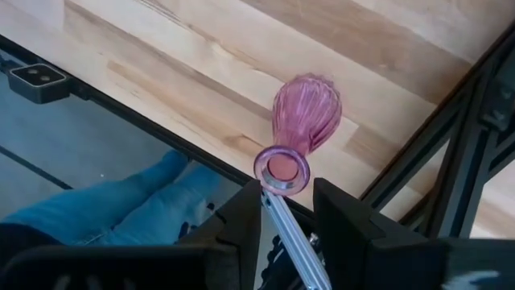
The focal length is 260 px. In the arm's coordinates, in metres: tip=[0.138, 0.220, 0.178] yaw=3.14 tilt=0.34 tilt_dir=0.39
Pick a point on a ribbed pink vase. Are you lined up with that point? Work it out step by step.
Ribbed pink vase: at (306, 112)
Spot straight below the gripper: (328, 90)
Offset right in the image ≈ -0.014 m
Offset up in the image ≈ -0.012 m
Image right, in the arm's axes = (cos(yaw), sin(yaw)) = (cos(3.14), sin(3.14)) = (-1.000, 0.002)
Image up, in the arm's axes = (-sin(yaw), cos(yaw)) = (-0.002, -1.000)
Move = offset right × image right + offset up × image up = -0.014 × (-1.000, 0.002) + (-0.012) × (-0.002, -1.000) = (0.014, 0.012) m
Goal = tip + move = (0.138, 0.220) + (0.014, 0.012) = (0.152, 0.232) m
Length of the move = √(0.014² + 0.012²) = 0.018 m
Lined up (within 0.02 m)? 0.018 < 0.02, so yes
